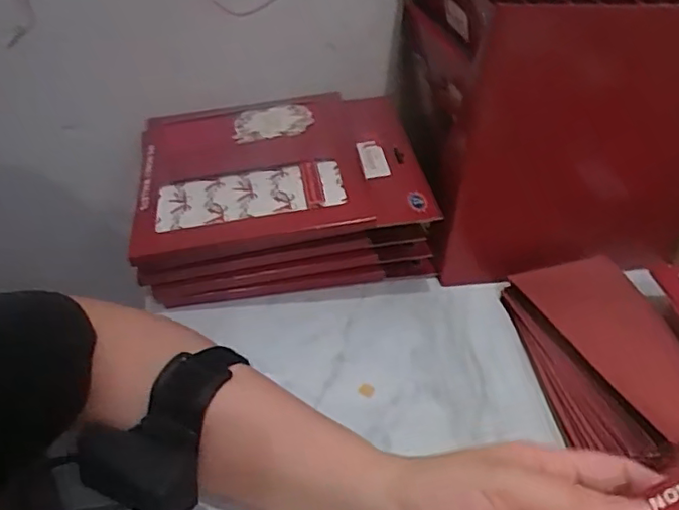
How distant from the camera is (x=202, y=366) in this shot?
361mm

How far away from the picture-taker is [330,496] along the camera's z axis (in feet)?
1.02

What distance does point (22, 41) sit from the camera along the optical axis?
525 mm

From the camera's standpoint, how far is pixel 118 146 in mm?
583

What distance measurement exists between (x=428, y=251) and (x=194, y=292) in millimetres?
199

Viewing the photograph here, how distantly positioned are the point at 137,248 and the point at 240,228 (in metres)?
0.07

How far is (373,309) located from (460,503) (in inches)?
9.48

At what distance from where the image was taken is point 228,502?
1.186 feet

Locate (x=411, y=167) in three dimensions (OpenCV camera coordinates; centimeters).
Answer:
(6.2, -7.5, 52.2)

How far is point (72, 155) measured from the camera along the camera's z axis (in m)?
0.60

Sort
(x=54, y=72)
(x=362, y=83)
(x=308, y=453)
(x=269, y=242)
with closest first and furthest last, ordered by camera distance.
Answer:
(x=308, y=453)
(x=269, y=242)
(x=54, y=72)
(x=362, y=83)

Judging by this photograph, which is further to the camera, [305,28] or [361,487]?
[305,28]

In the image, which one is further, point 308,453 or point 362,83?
point 362,83

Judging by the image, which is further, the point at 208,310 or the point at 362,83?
the point at 362,83

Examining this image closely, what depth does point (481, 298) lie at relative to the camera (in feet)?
1.73

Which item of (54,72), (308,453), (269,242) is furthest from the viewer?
(54,72)

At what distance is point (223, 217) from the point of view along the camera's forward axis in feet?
1.52

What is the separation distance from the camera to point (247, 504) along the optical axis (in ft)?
1.15

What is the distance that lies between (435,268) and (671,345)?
19.4cm

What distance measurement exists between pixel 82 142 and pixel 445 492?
474mm

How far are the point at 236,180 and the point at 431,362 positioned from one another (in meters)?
0.21

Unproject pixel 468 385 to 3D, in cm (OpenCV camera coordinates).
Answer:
(9.5, 9.6, 44.8)

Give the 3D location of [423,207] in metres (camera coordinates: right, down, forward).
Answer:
(0.067, -0.038, 0.484)
